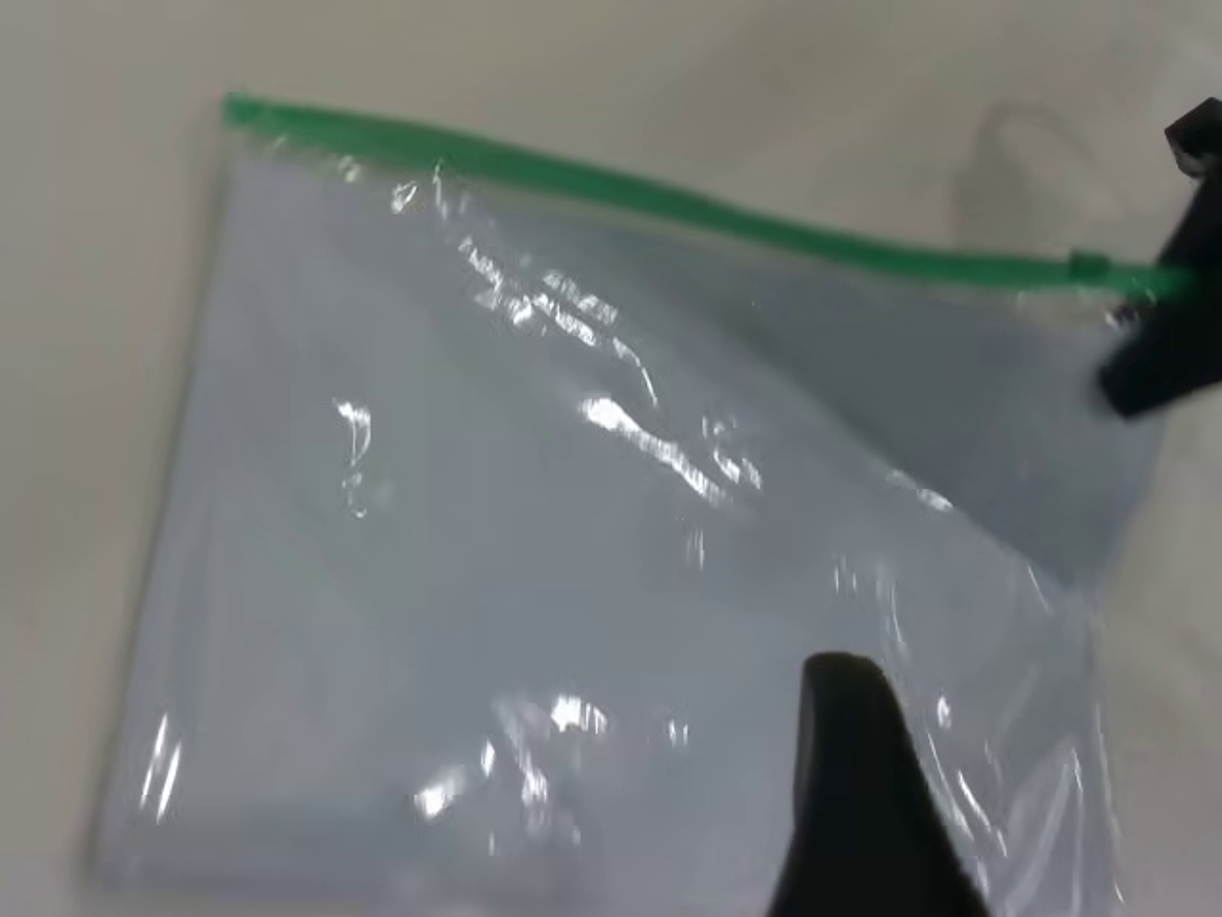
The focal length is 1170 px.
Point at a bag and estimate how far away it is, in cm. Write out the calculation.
Location: (573, 574)
Opposite edges: (163, 514), (1095, 601)
Apparent size = sqrt((1095 - 163)^2 + (601 - 514)^2) = 936 px
Actual size: about 30.3 cm
Distance = focal length * actual size / apparent size = 1170 * 30.3 / 936 = 37.9 cm
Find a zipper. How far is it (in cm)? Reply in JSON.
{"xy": [669, 190], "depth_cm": 39.9}
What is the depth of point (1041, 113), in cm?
42.2
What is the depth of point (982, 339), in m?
0.41
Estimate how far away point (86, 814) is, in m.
0.33
